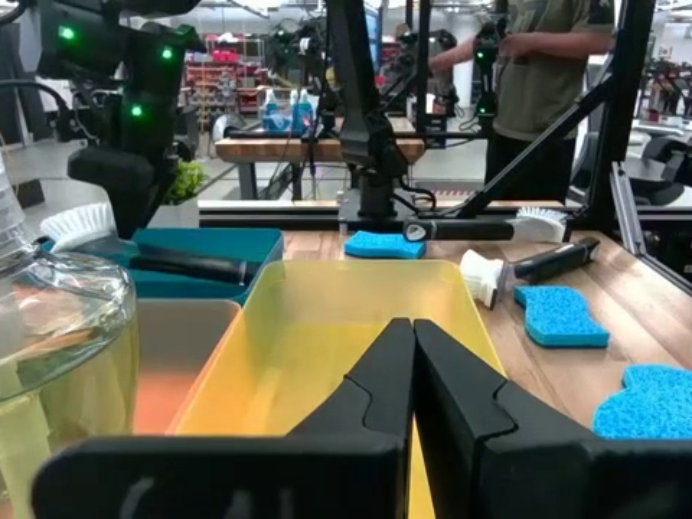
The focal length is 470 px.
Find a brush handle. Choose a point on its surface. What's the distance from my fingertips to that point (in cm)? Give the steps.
Where the fingertips would meet: at (418, 344), depth ~ 11.0 cm
Brush handle: at (421, 229), depth ~ 72.6 cm
Forward = object depth - fingertip depth = 72.6 - 11.0 = 61.6 cm
Right of the fingertips ~ 6.1 cm
Down from the fingertips ~ -7.1 cm
Distance = sqrt(forward**2 + right**2 + down**2) = sqrt(61.6**2 + 6.1**2 + (-7.1)**2) = 62.3 cm
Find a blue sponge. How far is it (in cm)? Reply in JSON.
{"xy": [675, 404], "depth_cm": 35.3}
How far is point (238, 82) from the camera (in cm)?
339.7
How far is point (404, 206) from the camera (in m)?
0.823
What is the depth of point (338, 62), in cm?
65.1
